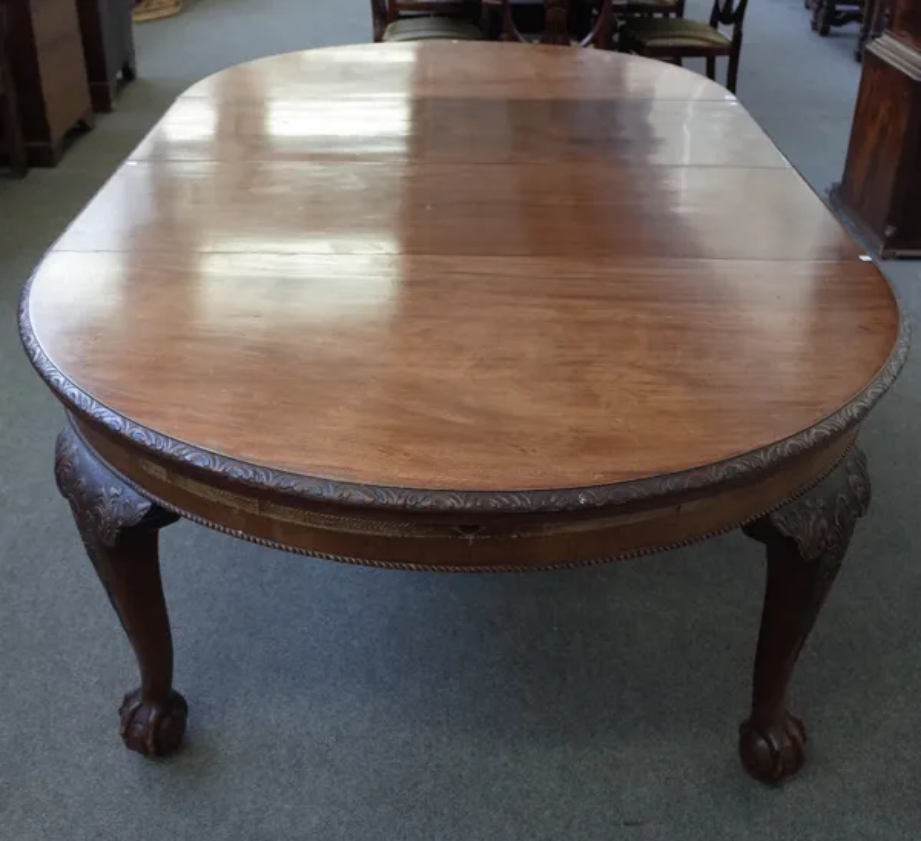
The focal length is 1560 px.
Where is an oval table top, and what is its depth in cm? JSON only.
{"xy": [464, 275], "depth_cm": 238.1}
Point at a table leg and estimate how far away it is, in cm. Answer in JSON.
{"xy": [126, 587], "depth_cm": 229.6}
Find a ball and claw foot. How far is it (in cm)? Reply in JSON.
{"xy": [772, 749], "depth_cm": 240.8}
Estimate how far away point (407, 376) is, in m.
2.105
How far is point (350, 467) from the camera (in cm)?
193.2
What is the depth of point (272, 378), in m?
2.096
